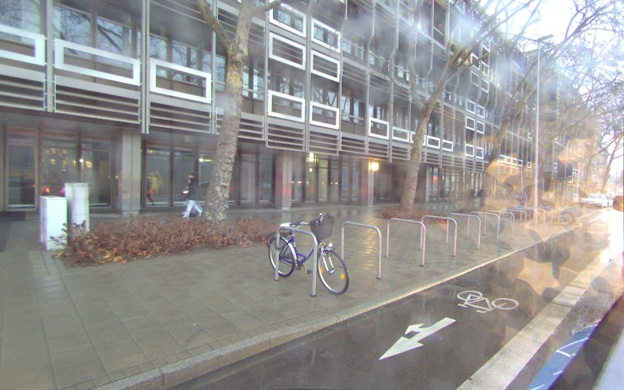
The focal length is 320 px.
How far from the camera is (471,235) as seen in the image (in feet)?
34.3

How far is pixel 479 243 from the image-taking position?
8.55 meters

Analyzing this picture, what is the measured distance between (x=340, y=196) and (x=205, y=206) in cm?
1656

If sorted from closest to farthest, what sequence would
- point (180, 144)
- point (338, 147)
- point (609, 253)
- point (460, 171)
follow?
point (609, 253)
point (180, 144)
point (338, 147)
point (460, 171)

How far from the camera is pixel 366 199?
22.2 metres

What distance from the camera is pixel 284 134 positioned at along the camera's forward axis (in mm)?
15109

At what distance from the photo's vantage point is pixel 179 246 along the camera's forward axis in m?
6.84

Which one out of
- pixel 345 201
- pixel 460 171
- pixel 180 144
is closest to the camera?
pixel 180 144

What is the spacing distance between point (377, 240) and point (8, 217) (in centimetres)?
1126

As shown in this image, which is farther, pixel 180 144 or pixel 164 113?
pixel 180 144

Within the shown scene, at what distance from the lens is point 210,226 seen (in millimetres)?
7000

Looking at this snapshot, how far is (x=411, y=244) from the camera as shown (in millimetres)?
8450

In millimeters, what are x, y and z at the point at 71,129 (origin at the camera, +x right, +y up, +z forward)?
(-9433, 2369, 12906)

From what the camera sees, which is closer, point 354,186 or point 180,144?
point 180,144

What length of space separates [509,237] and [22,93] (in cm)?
1563

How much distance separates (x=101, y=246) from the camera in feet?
21.0

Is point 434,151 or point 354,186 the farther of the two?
point 354,186

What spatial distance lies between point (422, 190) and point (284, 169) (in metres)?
14.9

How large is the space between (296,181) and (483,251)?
48.4 ft

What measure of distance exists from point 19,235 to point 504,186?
46878mm

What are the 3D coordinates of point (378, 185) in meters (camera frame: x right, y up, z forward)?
(6.06, 0.46, 27.60)

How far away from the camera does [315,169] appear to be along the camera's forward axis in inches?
881

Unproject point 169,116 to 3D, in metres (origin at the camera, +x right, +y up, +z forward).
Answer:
(-5.30, 2.76, 12.40)
